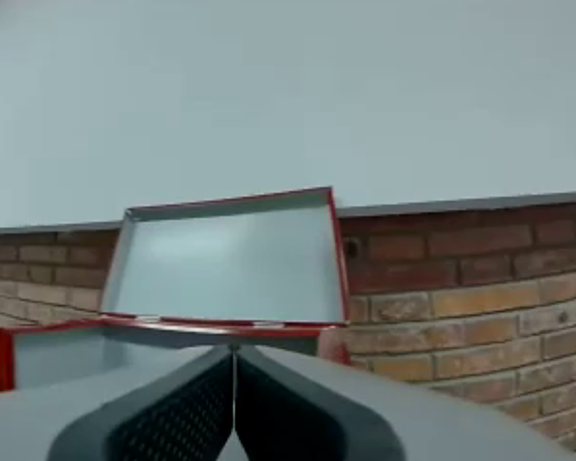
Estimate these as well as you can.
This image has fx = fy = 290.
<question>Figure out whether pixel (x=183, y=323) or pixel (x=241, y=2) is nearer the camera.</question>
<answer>That would be pixel (x=183, y=323).</answer>
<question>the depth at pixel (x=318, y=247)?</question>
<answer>Close to 41.0 cm.</answer>
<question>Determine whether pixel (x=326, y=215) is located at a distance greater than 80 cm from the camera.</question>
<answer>No.</answer>
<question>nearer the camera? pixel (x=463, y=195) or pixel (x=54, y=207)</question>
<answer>Pixel (x=463, y=195) is nearer the lens.</answer>
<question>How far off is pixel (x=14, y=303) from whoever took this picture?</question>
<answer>65.3 cm from the camera.</answer>
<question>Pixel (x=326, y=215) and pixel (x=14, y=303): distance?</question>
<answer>That's roughly 93.8 cm.</answer>
